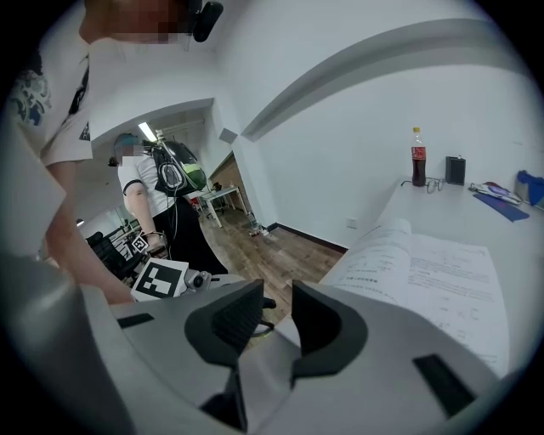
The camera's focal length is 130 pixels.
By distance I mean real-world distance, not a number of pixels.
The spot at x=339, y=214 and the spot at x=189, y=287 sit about 1.13 metres from each other.
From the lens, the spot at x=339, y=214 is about 1.04 metres away.
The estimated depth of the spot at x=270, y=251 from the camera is 1.59 metres.
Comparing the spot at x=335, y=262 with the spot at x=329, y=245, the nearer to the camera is the spot at x=335, y=262.
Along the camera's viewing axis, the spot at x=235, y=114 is 1.40 metres out.
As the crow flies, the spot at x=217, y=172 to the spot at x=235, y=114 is 2.94 metres.
